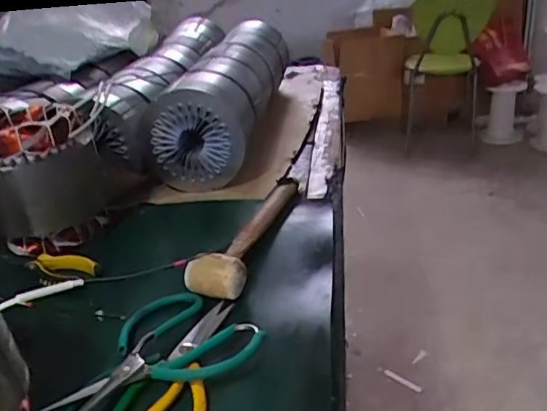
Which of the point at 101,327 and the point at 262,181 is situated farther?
the point at 262,181

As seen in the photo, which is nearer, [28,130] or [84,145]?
[28,130]

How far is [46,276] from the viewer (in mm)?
592

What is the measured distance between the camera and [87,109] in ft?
2.415

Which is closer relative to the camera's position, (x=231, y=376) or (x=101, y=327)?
(x=231, y=376)

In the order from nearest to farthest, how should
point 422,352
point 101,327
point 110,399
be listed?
1. point 110,399
2. point 101,327
3. point 422,352

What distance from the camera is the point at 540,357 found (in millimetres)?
1429

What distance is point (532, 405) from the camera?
4.352ft

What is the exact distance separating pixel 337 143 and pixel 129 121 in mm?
381

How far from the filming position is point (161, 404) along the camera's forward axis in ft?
1.393

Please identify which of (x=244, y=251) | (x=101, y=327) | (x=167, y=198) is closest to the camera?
(x=101, y=327)

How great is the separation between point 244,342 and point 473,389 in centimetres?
111.8

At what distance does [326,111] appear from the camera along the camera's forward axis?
1.135 metres

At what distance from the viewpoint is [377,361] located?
5.037 feet

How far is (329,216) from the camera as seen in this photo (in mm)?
694

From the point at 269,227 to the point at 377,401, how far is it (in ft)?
3.101

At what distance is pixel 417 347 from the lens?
153.8cm

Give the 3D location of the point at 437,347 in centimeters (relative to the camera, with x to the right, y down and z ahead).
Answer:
(46.8, 40.4, 149.9)

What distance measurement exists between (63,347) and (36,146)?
246mm

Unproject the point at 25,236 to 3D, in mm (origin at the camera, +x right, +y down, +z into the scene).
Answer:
(-310, 39, 657)

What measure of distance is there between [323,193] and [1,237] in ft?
1.432

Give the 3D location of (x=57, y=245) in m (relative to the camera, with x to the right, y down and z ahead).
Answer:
(-0.273, 0.051, 0.665)

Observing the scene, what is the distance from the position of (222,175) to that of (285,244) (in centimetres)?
21.3
